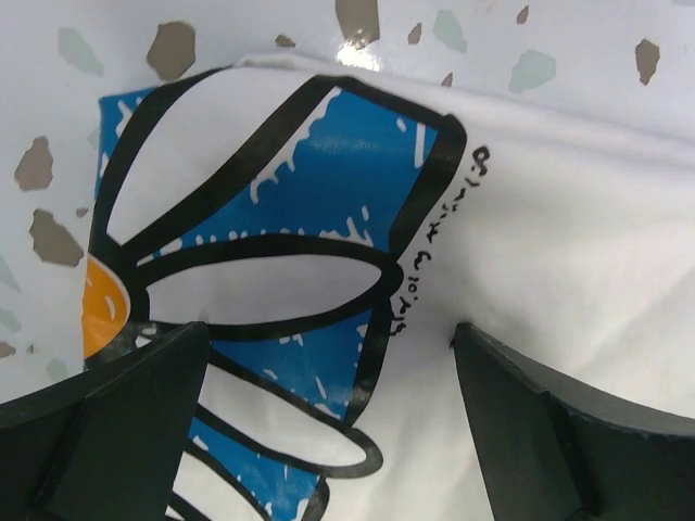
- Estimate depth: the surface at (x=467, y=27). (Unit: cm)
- ~12.9 cm
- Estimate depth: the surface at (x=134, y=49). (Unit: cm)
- ~13.5 cm
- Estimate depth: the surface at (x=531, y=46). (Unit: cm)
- ~13.0 cm
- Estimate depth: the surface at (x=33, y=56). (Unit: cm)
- ~13.7 cm
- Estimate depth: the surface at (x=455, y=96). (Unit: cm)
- ~13.1 cm
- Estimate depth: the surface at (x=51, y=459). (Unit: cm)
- ~7.0 cm
